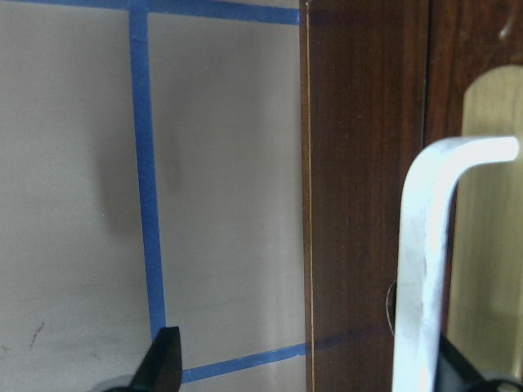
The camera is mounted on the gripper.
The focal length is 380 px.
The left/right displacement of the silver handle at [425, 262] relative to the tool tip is 1.4in right.
